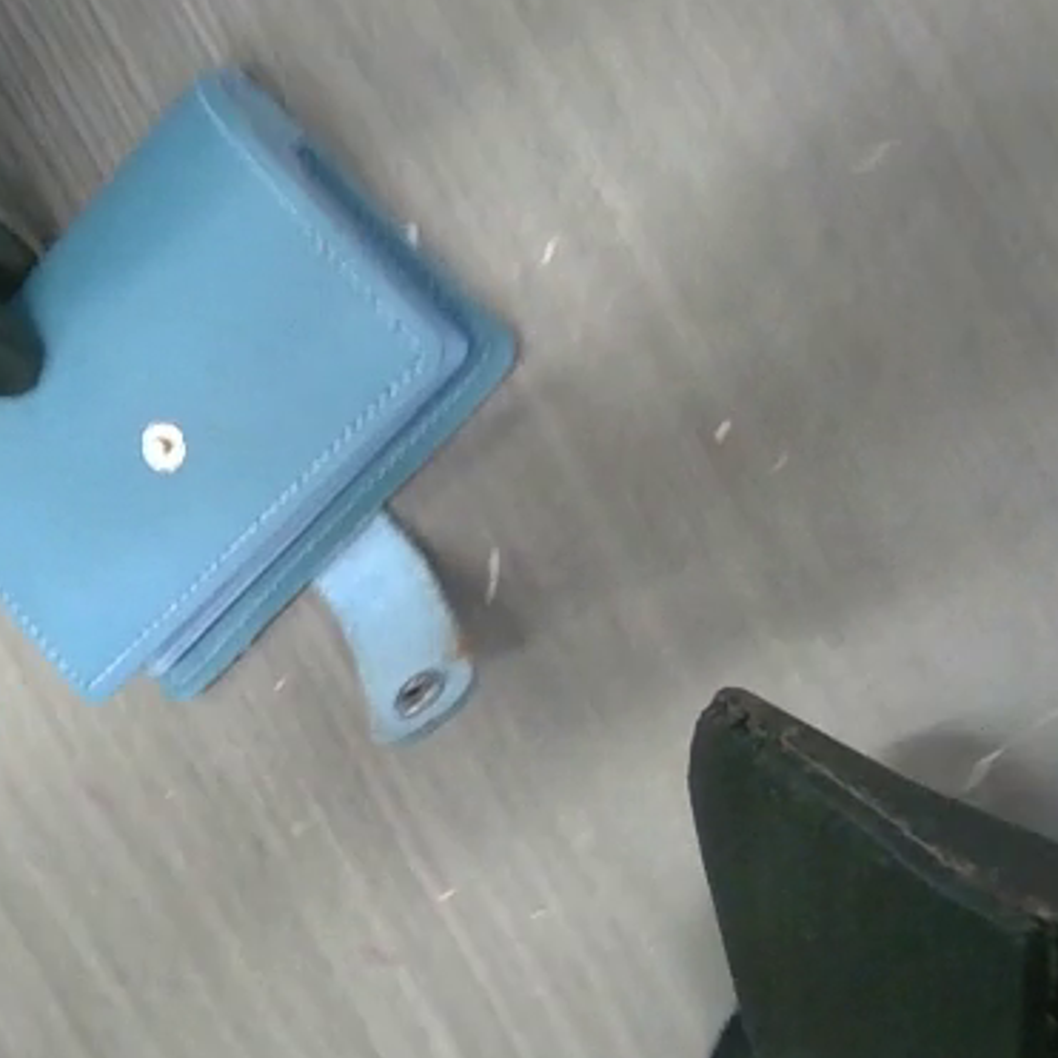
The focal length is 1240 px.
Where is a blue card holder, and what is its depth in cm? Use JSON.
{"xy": [278, 360], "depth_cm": 21.7}
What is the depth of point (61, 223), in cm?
25.0
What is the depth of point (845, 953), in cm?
10.5
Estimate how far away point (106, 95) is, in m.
0.24
